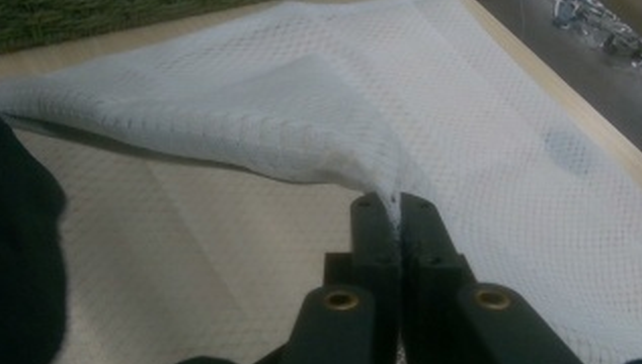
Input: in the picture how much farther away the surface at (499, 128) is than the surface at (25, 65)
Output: Looks like 79 millimeters.
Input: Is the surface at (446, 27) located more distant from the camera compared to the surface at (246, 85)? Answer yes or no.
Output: Yes.
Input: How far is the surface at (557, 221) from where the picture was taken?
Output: About 313 millimeters.
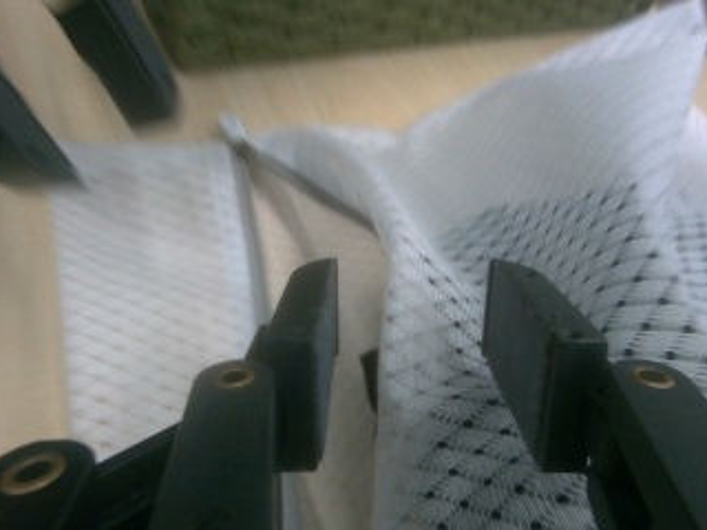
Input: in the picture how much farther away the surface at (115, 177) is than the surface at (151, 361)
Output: Looks like 29 millimeters.
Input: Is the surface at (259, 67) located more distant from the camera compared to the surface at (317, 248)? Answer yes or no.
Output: Yes.
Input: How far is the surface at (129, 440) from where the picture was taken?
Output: About 155 millimeters.
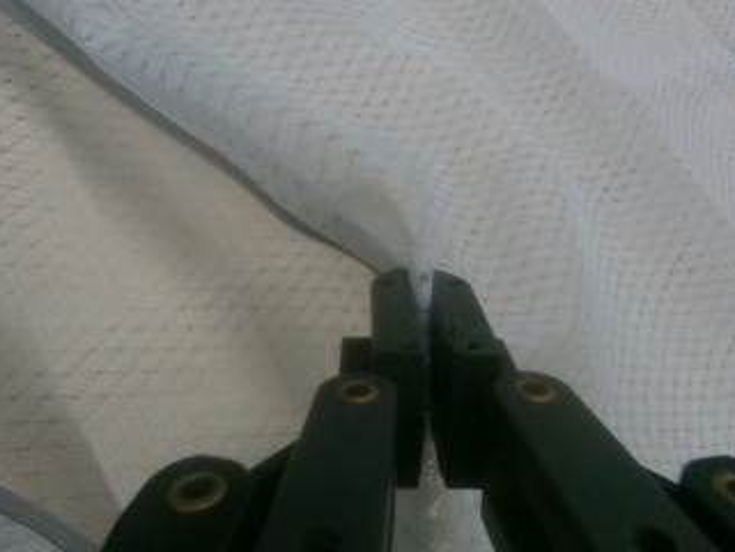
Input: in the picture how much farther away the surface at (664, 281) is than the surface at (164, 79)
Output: Looks like 47 millimeters.
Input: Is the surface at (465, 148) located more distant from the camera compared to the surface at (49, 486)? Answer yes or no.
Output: Yes.
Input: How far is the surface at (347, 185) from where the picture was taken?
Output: About 149 millimeters.
